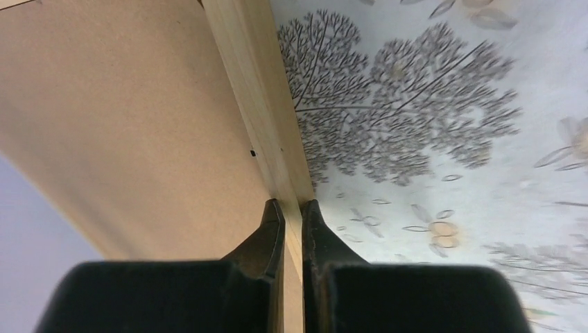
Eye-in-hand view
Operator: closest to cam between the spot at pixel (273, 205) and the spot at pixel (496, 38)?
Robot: The spot at pixel (496, 38)
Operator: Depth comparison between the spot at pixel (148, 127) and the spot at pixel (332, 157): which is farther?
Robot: The spot at pixel (148, 127)
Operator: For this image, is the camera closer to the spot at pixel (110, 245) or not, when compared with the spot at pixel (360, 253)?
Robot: No
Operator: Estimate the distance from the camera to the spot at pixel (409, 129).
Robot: 10.6 cm
